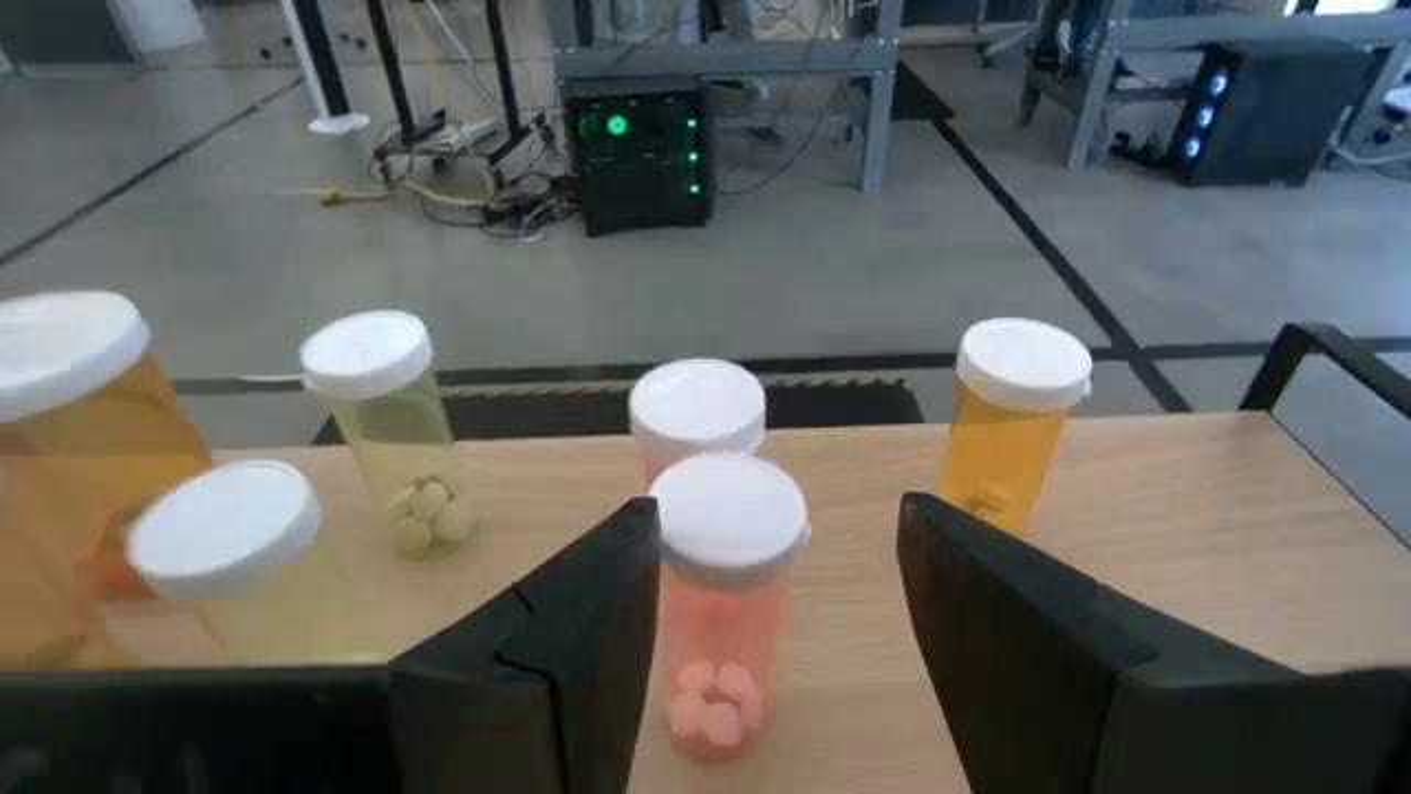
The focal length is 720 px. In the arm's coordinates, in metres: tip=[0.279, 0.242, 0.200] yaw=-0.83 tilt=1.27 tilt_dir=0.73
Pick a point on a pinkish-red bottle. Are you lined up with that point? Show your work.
Pinkish-red bottle: pixel (724, 596)
Spot straight below the gripper: (773, 569)
Offset right in the picture ≈ -0.008 m
Offset up in the picture ≈ -0.002 m
Picture right, in the arm's axes = (cos(yaw), sin(yaw)) = (cos(-0.83), sin(-0.83)) = (0.675, -0.738)
Picture up, in the arm's axes = (-sin(yaw), cos(yaw)) = (0.738, 0.675)
Move = offset right × picture right + offset up × picture up = -0.008 × (0.675, -0.738) + (-0.002) × (0.738, 0.675) = (-0.007, 0.005) m
New position = tip + move = (0.279, 0.242) + (-0.007, 0.005) = (0.272, 0.247) m
Distance to move = √((-0.007)² + 0.005²) = 0.009 m
Lined up (within 0.02 m)? 0.009 < 0.02, so yes
